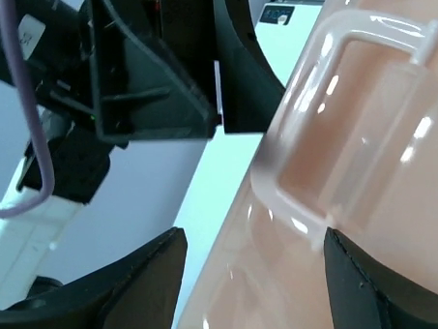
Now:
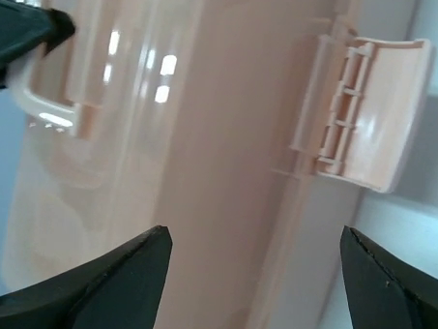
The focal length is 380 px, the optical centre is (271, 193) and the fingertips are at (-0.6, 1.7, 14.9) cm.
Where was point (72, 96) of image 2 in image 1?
[324, 206]
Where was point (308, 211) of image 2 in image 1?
out of view
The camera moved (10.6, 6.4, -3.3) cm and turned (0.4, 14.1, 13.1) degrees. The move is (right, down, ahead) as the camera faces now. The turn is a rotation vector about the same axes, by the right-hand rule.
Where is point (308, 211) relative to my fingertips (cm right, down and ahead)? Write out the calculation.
Match in image 1: out of view, so can't triangulate
Estimated depth ≈ 26.2 cm
Right of the camera = (x - centre x) * depth / focal length = (308 - 271) * 26.2 / 380 = 2.6 cm
Down from the camera = (y - centre y) * depth / focal length = (211 - 193) * 26.2 / 380 = 1.2 cm
From the fingertips = (right, down, depth) - fingertips = (2.6, 1.2, 26.2) - (-0.6, 1.7, 14.9) = (3.2, -0.5, 11.3) cm
Between the fingers? no
